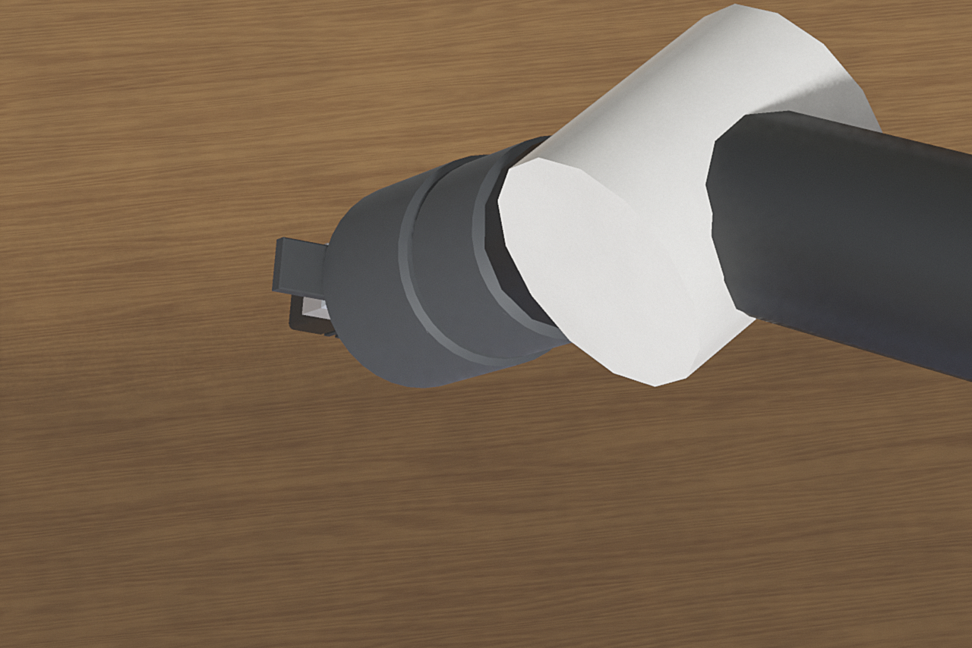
> What distance is the surface at (186, 335) from the camera at? Reply in plain English.
Depth: 2.59 m.
> nearer the camera? the surface at (855, 85) or the surface at (897, 367)
Reply in plain English.
It looks like the surface at (855, 85) is nearer.
> What depth does the camera see the surface at (810, 596) at? Reply in plain English.
Its depth is about 2.46 m.
> Let me know the depth of the surface at (696, 118). Reply in plain English.
Roughly 1.00 m.
> distance the surface at (186, 335) and the surface at (810, 596)
Reply in plain English.
Just about 0.45 m.
> what is distance of the surface at (894, 629) to the camera
Reply in plain English.
About 2.45 m from the camera.
